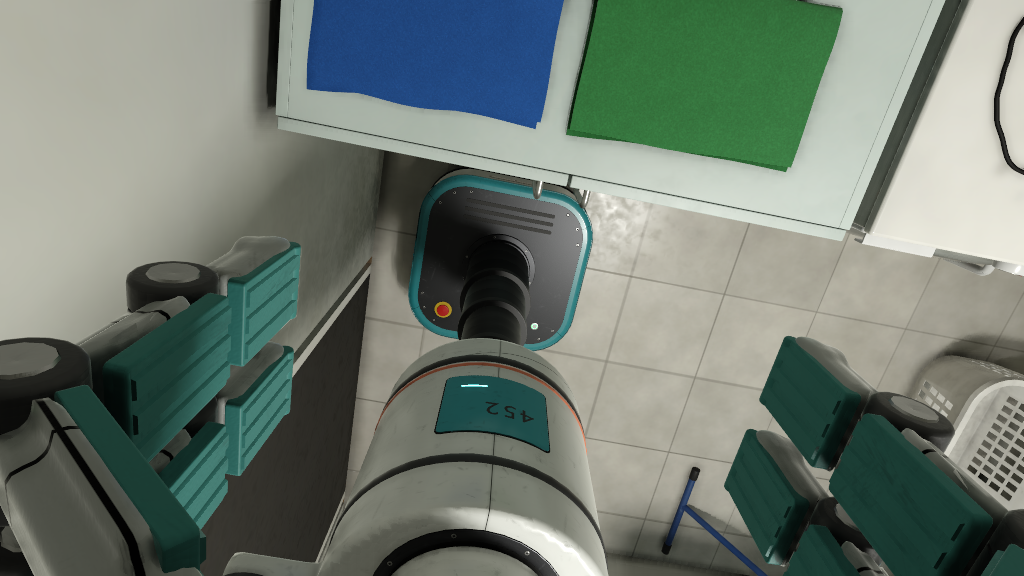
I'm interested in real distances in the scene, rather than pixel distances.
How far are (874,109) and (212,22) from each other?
807 millimetres

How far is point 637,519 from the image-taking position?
208.8cm

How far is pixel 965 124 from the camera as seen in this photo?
2.549ft

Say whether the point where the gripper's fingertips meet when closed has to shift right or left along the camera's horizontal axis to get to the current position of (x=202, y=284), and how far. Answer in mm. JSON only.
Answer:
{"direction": "left", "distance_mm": 61}

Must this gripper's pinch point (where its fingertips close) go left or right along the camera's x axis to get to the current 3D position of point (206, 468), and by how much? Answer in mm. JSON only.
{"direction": "left", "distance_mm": 62}

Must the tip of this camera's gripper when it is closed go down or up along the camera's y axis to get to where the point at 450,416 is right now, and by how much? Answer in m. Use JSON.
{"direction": "down", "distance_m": 0.117}

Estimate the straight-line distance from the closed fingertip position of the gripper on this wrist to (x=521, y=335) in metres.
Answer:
1.022

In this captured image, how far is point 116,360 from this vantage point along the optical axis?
79 millimetres

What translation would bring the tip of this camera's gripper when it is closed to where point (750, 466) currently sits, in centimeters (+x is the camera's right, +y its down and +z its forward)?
(5.7, 2.4, 0.0)

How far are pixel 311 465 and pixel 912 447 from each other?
5.072 feet

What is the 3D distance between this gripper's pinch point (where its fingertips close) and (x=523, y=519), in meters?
0.391

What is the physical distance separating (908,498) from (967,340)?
2.217 m

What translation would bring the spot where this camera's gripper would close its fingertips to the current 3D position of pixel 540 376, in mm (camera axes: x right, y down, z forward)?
(33, 94, 602)

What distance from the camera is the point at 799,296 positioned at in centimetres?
177.5

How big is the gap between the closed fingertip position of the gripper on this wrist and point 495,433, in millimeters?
466

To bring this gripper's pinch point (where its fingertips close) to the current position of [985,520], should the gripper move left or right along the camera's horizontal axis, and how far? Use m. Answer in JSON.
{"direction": "right", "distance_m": 0.066}

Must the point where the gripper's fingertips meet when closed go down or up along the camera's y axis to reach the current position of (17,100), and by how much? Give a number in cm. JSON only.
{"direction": "up", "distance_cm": 15.1}

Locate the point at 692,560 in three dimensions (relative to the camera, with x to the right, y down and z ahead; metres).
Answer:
(0.681, 1.027, 2.154)

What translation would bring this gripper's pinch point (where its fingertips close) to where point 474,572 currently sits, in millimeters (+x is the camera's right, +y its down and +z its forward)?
(-35, 212, 322)

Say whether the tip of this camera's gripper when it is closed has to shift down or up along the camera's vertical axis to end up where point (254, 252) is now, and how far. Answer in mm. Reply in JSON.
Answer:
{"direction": "up", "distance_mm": 30}
